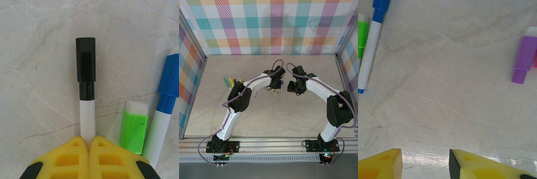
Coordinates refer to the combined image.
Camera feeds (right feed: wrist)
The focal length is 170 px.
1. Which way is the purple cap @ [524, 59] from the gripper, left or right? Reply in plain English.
It's right for the purple cap @ [524, 59].
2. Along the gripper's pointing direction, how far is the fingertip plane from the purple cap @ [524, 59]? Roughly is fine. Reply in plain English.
6 centimetres in the pointing direction.
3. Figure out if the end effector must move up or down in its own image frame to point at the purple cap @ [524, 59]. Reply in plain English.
Up, as the camera sees it.
